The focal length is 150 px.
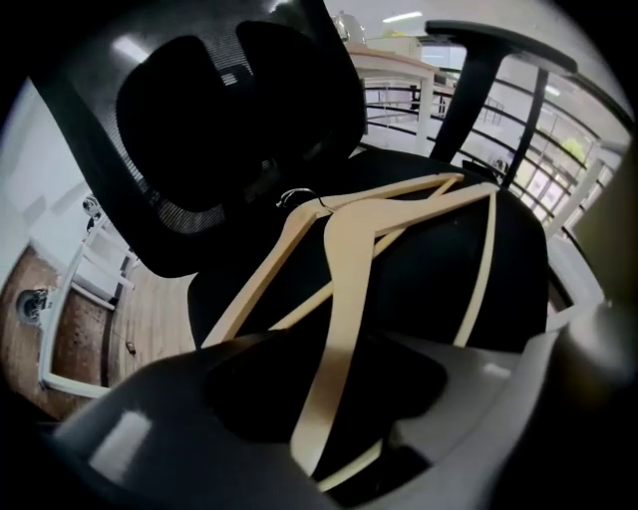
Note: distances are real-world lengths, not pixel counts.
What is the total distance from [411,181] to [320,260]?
6.94 inches

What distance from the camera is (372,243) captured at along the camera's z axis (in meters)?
0.139

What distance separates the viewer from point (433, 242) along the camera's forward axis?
0.429ft

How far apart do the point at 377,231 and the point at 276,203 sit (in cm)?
18.7

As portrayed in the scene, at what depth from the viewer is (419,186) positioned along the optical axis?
0.600 feet

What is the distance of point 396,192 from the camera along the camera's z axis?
7.32 inches

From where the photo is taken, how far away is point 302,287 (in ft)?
0.444

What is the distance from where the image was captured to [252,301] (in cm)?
12.6

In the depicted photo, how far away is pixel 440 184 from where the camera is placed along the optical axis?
0.591 ft

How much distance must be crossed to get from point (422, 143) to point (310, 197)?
1.018 m

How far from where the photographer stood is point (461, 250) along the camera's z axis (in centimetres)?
11.8

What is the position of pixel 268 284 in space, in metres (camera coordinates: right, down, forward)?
(-0.055, 0.030, 0.141)

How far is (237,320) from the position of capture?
0.113m

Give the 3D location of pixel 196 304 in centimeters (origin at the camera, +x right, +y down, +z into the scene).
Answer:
(-17.0, 6.7, 15.9)

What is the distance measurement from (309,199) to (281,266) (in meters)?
0.141

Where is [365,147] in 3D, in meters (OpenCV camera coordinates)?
(0.417, -1.076, 1.294)

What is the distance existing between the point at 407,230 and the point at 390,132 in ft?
5.250
